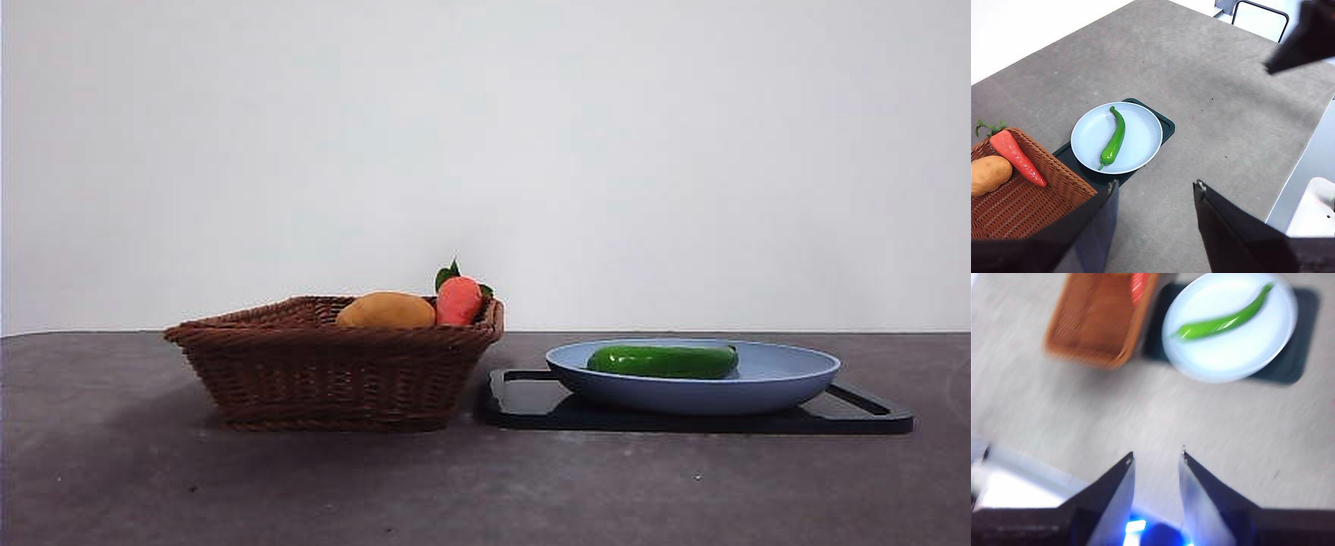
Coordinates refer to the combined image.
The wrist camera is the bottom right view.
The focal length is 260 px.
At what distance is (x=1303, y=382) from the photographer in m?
0.376

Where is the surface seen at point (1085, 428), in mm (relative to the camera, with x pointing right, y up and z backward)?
(-139, -38, -494)

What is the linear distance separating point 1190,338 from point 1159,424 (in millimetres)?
154

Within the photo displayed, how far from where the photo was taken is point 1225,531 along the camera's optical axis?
0.071 meters

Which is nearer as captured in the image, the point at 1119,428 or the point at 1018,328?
the point at 1119,428

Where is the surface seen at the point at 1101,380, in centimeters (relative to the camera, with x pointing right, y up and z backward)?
(-11.0, 5.6, -50.5)

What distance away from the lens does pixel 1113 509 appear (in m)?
0.086

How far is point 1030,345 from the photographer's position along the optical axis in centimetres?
59.8

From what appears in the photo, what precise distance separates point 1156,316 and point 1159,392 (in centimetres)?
14.9

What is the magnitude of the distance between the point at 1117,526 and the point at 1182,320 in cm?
41.0

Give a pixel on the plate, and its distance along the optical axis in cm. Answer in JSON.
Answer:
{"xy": [1227, 356], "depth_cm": 42.1}

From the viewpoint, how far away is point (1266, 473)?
14.39 inches

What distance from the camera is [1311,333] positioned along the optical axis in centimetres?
38.1

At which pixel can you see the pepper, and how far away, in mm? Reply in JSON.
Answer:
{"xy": [1223, 320], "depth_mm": 407}

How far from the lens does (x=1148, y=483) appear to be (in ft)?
1.393

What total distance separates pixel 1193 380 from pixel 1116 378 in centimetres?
15.3

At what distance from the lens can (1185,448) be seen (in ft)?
1.364

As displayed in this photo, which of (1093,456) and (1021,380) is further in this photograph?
(1021,380)

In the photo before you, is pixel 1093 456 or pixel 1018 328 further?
pixel 1018 328
